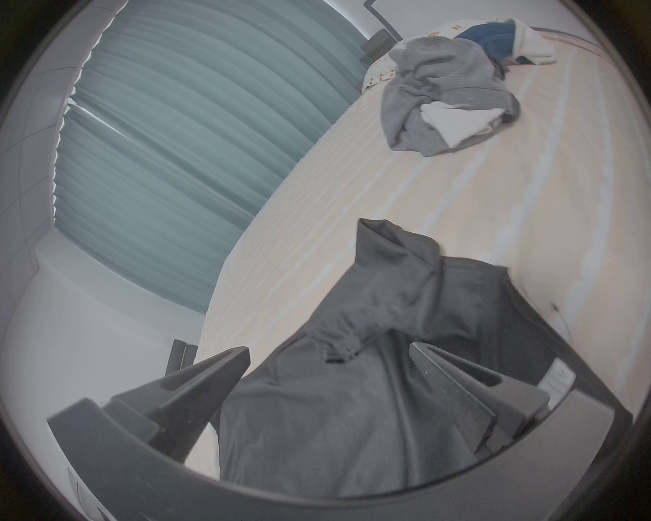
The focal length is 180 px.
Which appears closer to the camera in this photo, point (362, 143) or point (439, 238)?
point (439, 238)

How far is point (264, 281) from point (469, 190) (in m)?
0.443

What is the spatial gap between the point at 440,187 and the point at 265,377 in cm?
37.0

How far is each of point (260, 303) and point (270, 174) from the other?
1174 millimetres

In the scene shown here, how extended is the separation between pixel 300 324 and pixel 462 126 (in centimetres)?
34.7

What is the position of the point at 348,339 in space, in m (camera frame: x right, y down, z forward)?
(0.025, 0.085, 0.178)

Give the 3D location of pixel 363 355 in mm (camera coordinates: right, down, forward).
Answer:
(38, 92, 156)

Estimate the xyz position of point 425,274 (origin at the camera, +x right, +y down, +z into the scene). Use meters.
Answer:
(0.081, 0.011, 0.130)

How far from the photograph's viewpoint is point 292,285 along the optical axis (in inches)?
12.61

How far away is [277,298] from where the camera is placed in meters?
0.341

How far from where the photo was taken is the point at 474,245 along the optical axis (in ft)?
0.415

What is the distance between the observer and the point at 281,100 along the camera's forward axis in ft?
3.053

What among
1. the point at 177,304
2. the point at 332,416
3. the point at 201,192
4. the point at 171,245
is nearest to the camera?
the point at 332,416

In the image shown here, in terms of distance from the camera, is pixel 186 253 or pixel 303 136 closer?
pixel 303 136

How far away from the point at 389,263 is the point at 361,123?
586mm

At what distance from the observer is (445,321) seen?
0.351 ft

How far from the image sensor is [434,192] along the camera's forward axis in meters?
0.182

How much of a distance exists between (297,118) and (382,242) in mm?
1336

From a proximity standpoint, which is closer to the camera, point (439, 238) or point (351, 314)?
point (439, 238)

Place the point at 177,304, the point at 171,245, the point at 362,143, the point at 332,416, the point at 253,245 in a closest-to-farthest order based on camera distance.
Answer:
the point at 332,416
the point at 362,143
the point at 253,245
the point at 171,245
the point at 177,304

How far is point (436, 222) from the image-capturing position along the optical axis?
0.165 metres

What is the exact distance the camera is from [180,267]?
1552 mm

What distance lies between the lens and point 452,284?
117 mm
